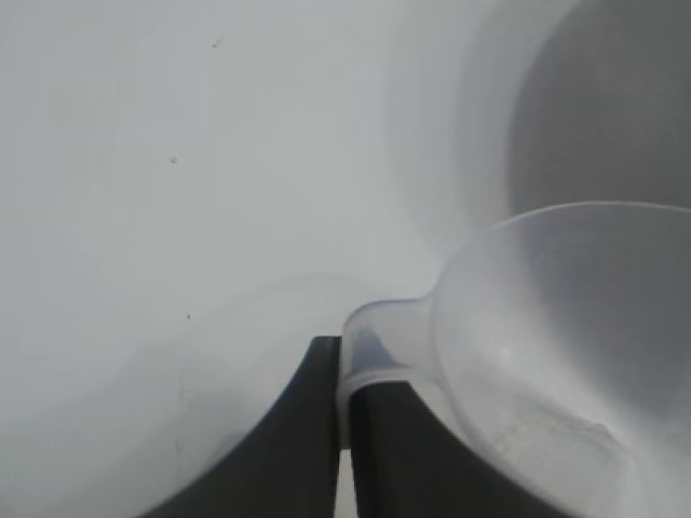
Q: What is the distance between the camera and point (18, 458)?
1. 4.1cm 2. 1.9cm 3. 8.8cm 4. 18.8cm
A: 4.
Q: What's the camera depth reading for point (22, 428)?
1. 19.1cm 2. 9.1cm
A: 1.
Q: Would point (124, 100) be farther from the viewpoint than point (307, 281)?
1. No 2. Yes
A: 2.
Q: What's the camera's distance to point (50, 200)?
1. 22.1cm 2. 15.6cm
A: 1.
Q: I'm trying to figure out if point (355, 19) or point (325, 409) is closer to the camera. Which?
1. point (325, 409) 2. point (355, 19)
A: 1.
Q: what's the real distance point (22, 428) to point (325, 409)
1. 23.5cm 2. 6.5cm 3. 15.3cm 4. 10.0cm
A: 3.
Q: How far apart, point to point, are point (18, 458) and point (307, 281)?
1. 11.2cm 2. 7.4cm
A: 1.
